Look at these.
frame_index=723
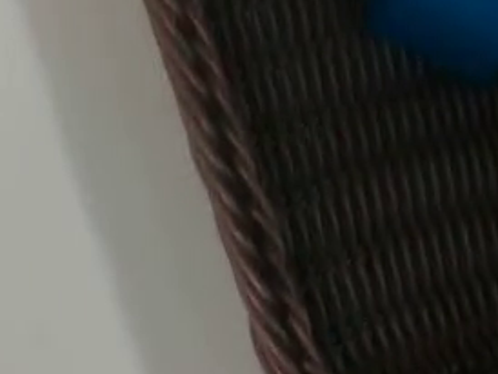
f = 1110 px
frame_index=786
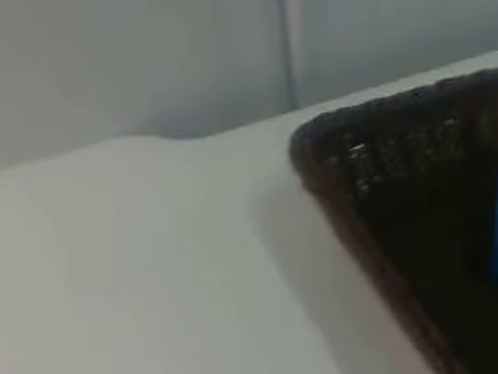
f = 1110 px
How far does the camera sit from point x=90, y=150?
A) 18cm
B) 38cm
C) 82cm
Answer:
C) 82cm
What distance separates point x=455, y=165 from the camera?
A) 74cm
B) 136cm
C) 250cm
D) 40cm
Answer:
A) 74cm
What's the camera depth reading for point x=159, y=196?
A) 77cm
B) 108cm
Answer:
A) 77cm
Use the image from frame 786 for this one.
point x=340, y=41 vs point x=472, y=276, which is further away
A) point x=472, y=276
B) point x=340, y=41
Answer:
B) point x=340, y=41
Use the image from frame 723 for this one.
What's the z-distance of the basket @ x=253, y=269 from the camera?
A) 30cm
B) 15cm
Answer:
A) 30cm
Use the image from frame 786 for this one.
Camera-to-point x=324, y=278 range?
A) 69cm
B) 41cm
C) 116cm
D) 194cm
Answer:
A) 69cm
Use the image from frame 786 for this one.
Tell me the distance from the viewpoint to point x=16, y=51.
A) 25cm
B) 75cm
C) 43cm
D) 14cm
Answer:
B) 75cm
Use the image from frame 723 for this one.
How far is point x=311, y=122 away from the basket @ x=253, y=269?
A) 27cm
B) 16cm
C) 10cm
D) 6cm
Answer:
C) 10cm
